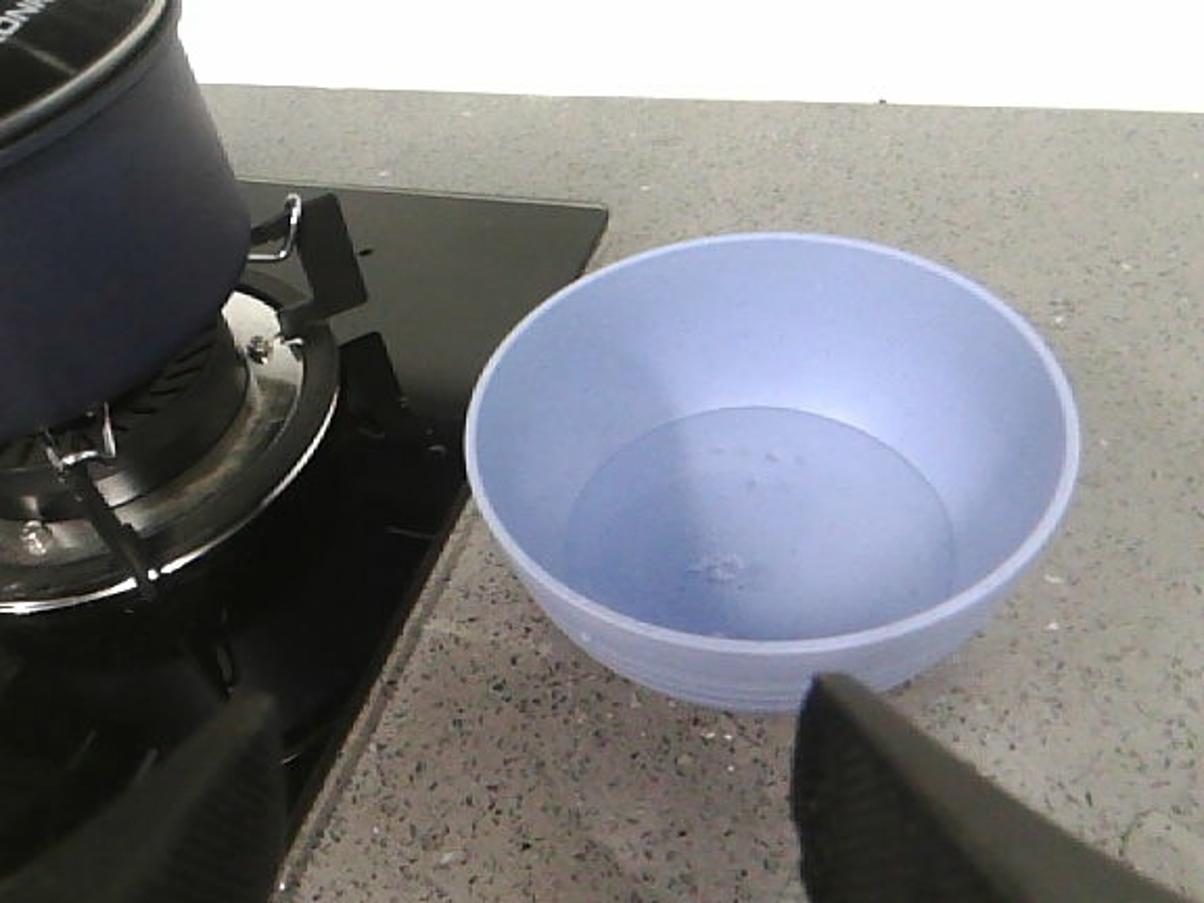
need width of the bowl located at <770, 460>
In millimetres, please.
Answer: 139
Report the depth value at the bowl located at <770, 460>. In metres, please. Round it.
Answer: 0.32
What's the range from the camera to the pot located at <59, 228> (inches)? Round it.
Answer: 10
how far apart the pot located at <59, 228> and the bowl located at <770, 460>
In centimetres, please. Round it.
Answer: 21
